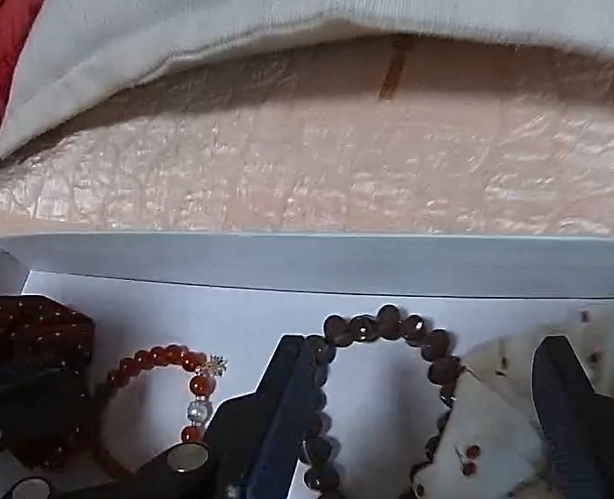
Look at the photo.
The distance between the camera and pixel x=383, y=327 comes out to 18 centimeters.
The distance from the camera to pixel x=269, y=111 is 27 centimeters.
In the comparison between pixel x=91, y=353 and pixel x=464, y=282, the closer to the camera is pixel x=464, y=282.
